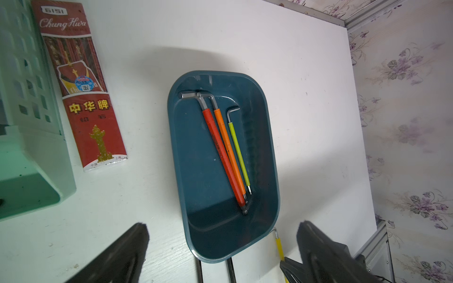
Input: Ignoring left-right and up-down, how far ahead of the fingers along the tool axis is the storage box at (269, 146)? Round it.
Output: 18cm
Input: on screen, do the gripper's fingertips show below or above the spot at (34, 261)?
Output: above
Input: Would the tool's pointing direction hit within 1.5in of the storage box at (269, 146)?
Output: no
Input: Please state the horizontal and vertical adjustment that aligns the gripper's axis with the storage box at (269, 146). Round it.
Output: right by 8cm and down by 5cm
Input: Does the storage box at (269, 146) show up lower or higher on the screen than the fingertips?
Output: higher
